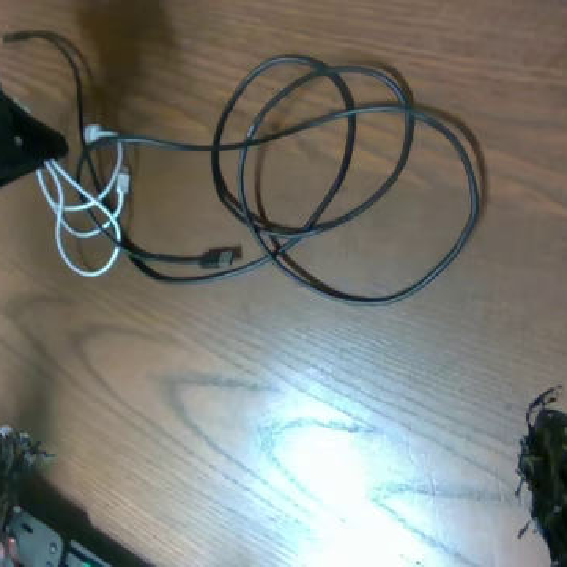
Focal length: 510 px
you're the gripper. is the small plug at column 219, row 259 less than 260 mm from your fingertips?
No
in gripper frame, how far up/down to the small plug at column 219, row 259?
88 mm down
